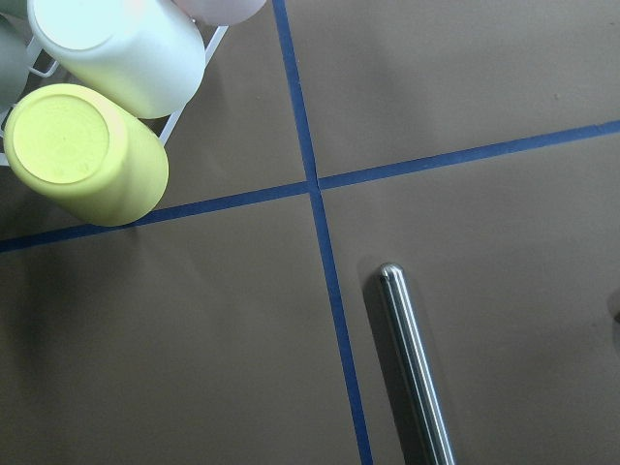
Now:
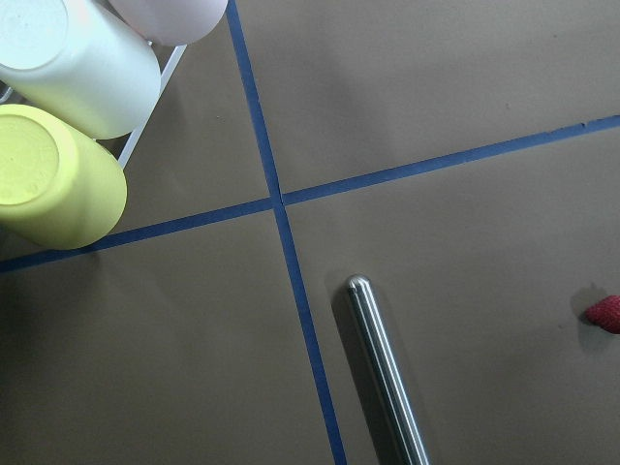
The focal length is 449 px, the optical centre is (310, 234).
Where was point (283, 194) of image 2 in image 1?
[319, 178]
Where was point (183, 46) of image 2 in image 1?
[225, 27]
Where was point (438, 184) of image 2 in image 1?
[478, 175]
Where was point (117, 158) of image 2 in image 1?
[159, 137]
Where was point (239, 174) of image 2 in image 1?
[277, 157]
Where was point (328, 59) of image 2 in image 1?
[372, 42]
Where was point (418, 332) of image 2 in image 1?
[449, 323]
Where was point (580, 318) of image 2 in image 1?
[616, 318]
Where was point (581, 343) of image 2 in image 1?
[615, 343]
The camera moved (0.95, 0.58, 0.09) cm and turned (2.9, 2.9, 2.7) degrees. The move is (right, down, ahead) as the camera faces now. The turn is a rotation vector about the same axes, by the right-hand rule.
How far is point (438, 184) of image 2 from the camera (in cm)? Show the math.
In image 1: (478, 175)
Lens distortion: small
Corrected for the turn = (478, 175) rotated by (-2.9, -2.9, -2.7) degrees = (449, 192)
Disparity in x = 449 - 438 = 11 px
Pixels from centre = 449 - 310 = 139 px
Depth = (focal length × move right - pixels from centre × move ahead) / disparity = (449 × 0.95 - 139 × 0.09) / 11 = (426.55 - 12.51) / 11 = 414.04 / 11 = 37.6 cm
